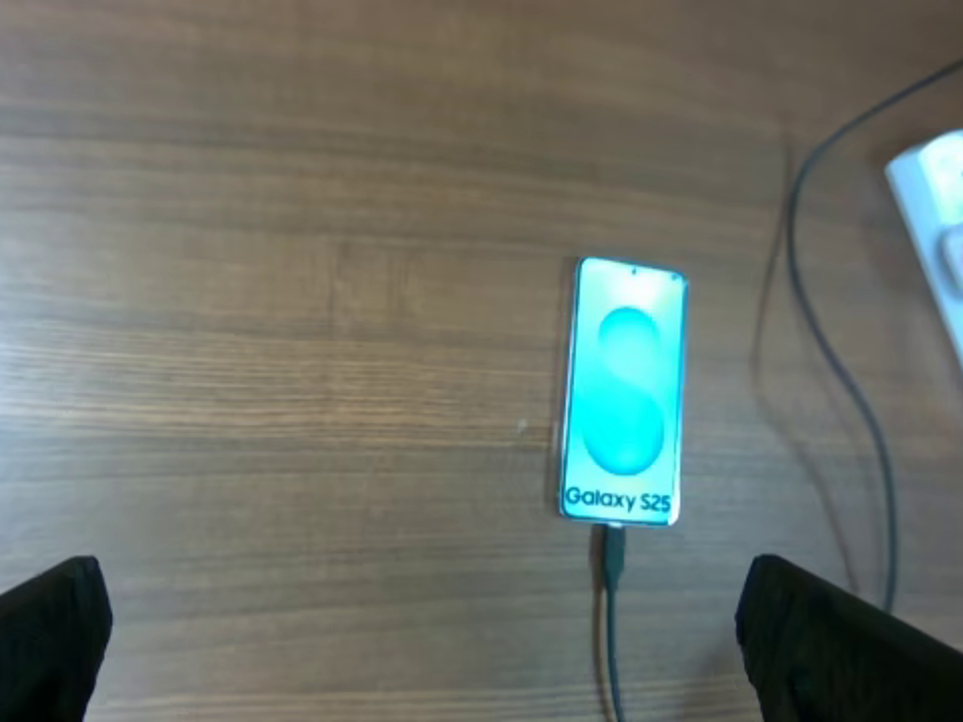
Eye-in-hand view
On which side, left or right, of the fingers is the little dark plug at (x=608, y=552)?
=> I'm going with right.
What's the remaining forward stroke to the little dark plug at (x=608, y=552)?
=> 8.1 inches along the approach axis.
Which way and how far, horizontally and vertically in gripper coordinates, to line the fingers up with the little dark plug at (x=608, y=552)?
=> Go 3.9 inches right and 7.0 inches down.
